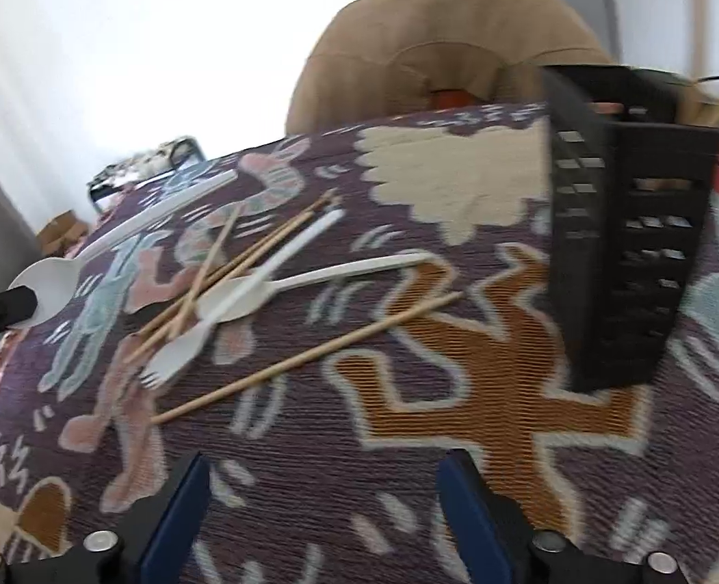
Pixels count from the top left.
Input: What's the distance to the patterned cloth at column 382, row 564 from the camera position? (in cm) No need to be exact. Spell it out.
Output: Thirteen centimetres
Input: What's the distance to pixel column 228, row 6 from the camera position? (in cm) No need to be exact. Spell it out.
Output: One hundred thirty-five centimetres
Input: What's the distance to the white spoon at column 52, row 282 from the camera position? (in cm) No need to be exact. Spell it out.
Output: Nineteen centimetres
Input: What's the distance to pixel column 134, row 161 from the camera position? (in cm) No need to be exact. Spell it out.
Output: One hundred seventy-five centimetres
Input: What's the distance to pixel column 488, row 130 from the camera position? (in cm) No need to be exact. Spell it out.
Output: Thirty-nine centimetres
